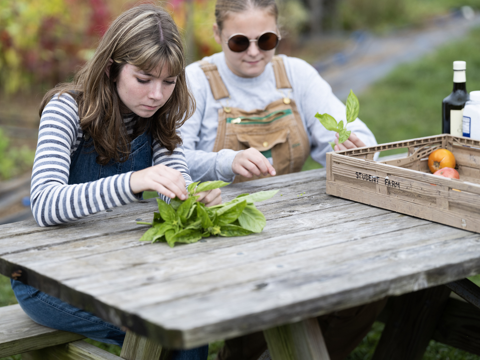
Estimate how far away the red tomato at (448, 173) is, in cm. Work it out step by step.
Endpoints: (433, 173), (459, 178)
True size ≈ 5.9 cm
Size in the image = √((459 - 433)² + (178 - 173)²) = 26 px
Focal length ≈ 1310 px
Distance = focal length · true size / size in the image = 1310 · 5.9 / 26 = 297.3 cm
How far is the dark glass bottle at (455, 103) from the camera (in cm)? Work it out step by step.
Endpoints: (462, 60), (449, 133)
True size ≈ 17.7 cm
Size in the image = √((462 - 449)² + (133 - 60)²) = 74 px
Distance = focal length · true size / size in the image = 1310 · 17.7 / 74 = 313.3 cm
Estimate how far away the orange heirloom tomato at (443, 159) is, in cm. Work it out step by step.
Endpoints: (427, 161), (455, 160)
True size ≈ 6.4 cm
Size in the image = √((455 - 427)² + (161 - 160)²) = 28 px
Distance = focal length · true size / size in the image = 1310 · 6.4 / 28 = 299.4 cm
